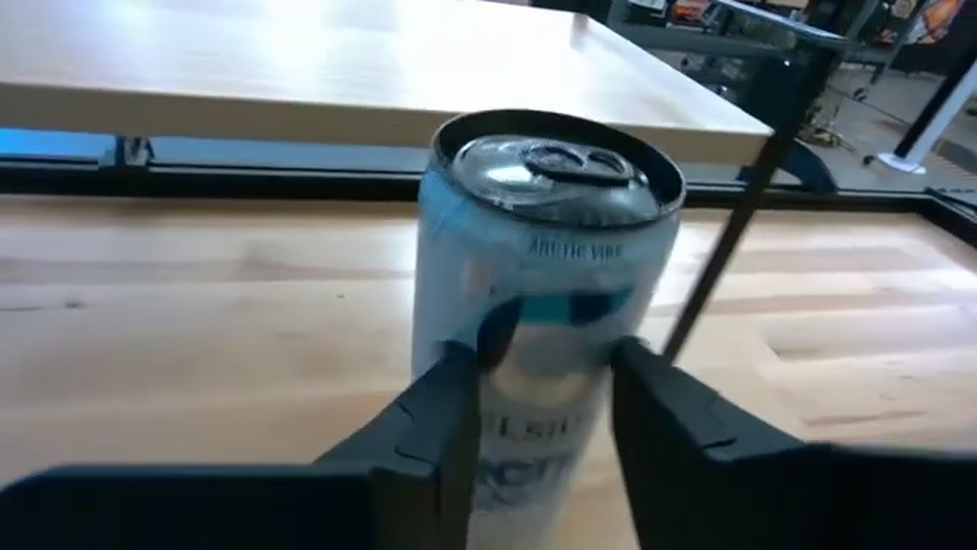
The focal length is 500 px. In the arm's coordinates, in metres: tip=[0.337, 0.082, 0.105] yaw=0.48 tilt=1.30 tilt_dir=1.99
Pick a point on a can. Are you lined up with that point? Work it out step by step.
Can: at (551, 199)
Where the gripper would land if it went straight down: (537, 365)
Error right in the image ~ -0.006 m (measured parallel to the ground, though from here the point appears right of the landing spot)
Error up in the image ~ 0.006 m
Image right, in the arm's axes = (cos(yaw), sin(yaw)) = (cos(0.48), sin(0.48)) = (0.887, 0.462)
Image up, in the arm's axes = (-sin(yaw), cos(yaw)) = (-0.462, 0.887)
Move = error right * image right + error up * image up = -0.006 * (0.887, 0.462) + 0.006 * (-0.462, 0.887) = (-0.008, 0.003) m
Goal = tip + move = (0.337, 0.082) + (-0.008, 0.003) = (0.329, 0.085) m
Distance to move = sqrt((-0.008)**2 + 0.003**2) = 0.009 m
Lined up (within 0.02 m)? 0.009 < 0.02, so yes
